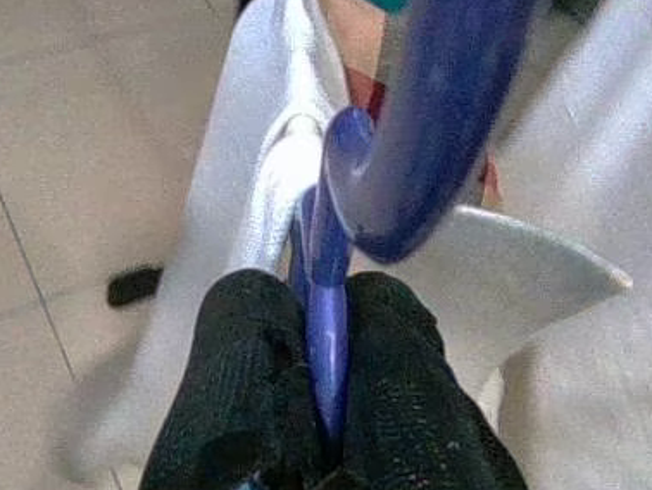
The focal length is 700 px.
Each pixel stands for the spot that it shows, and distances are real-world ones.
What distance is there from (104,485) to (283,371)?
0.80 metres

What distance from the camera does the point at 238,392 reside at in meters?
0.07

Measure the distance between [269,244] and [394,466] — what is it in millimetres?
61

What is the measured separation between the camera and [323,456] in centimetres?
6.9

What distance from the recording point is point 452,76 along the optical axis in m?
0.05

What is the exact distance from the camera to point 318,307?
0.08 m

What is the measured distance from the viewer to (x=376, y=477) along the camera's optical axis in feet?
0.20

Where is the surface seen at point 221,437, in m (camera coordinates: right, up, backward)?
(-0.009, -0.017, -0.062)

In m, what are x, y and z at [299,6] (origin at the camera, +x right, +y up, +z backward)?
(-0.007, 0.060, -0.174)

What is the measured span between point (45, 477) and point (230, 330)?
2.654ft

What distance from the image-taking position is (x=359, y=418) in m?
0.07

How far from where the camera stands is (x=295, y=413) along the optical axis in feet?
0.22

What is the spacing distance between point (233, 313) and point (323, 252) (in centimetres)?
1.2

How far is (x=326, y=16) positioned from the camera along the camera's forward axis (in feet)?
0.63

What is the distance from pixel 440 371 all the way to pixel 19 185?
1.04m

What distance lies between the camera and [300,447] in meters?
0.06

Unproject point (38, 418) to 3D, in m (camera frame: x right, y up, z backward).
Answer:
(-0.349, -0.211, -0.810)

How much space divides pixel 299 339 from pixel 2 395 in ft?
2.81
